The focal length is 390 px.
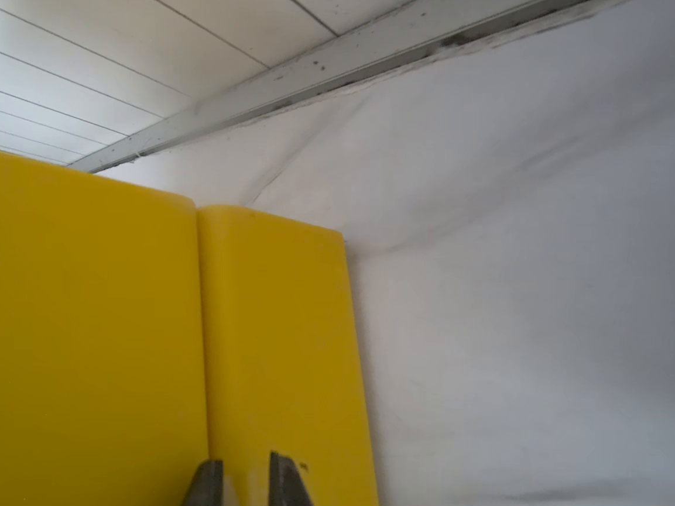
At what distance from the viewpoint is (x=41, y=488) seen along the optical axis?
61 millimetres

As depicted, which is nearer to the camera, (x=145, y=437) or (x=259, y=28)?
(x=145, y=437)

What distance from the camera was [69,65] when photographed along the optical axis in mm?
235

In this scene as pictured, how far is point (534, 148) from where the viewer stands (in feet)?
0.453

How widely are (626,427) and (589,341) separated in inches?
0.80

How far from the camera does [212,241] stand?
0.105 metres

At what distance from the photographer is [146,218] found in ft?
0.299

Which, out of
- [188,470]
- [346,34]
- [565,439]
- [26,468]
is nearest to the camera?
[26,468]

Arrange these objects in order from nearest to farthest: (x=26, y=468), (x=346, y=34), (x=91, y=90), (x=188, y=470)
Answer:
(x=26, y=468) → (x=188, y=470) → (x=346, y=34) → (x=91, y=90)

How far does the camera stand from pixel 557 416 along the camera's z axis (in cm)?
12.7

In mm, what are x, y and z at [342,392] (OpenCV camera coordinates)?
(0, 44, 136)

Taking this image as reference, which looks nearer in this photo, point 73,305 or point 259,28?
point 73,305

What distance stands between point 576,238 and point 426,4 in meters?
0.099

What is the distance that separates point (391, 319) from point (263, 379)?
6.7 cm

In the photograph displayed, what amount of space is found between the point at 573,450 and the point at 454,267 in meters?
0.056

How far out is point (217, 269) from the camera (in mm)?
103

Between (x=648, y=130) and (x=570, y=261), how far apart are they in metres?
0.035

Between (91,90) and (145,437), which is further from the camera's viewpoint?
(91,90)

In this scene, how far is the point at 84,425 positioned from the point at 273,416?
0.161ft

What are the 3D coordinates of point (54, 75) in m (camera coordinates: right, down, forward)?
(-0.206, -0.122, 0.249)

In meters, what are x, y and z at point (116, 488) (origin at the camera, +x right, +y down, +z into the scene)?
(-0.044, 0.044, 0.070)

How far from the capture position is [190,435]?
88mm

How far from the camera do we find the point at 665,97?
0.122m
